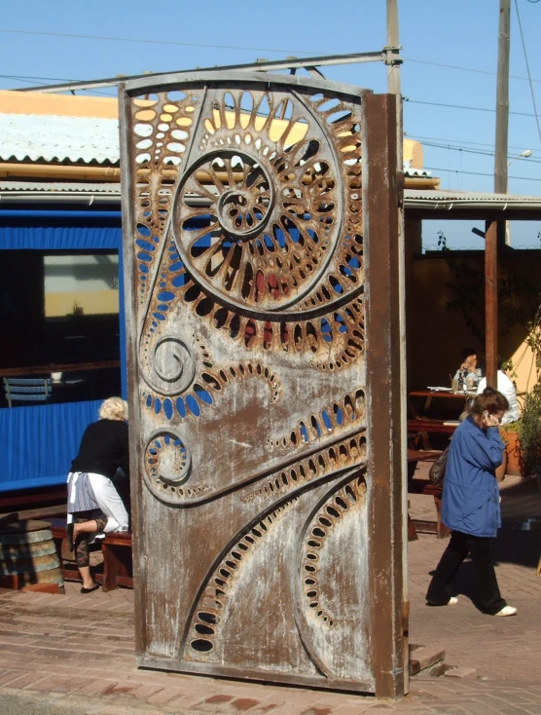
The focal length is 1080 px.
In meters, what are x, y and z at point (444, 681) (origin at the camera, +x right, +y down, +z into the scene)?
(0.80, 1.49, 4.99)

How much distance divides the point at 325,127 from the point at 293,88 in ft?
0.73

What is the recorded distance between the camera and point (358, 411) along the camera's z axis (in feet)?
15.1

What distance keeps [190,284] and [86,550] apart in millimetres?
3304

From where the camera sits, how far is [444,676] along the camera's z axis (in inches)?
207

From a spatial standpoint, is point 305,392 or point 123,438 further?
point 123,438

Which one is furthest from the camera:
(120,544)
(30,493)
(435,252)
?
(435,252)

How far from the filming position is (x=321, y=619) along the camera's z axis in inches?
185

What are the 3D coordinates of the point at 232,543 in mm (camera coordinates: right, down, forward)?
(-172, 832, 4852)

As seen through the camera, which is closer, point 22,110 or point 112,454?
point 112,454

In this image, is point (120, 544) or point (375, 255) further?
point (120, 544)

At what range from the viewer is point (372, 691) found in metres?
4.60

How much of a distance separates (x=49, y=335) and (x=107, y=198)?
1.80 m

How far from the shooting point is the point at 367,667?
4.62 meters

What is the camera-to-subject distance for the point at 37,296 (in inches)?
410

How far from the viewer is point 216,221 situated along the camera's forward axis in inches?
190

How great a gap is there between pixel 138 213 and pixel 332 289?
3.34ft

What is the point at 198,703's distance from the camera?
4.68 metres

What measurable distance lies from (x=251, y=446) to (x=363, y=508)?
0.58 metres

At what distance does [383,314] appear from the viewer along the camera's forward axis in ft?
14.8

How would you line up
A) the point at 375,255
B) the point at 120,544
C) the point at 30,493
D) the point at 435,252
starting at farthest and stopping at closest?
the point at 435,252 > the point at 30,493 > the point at 120,544 > the point at 375,255

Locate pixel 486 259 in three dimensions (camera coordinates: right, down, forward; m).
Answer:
(2.35, -1.07, 11.79)

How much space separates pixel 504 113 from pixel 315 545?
16.4m
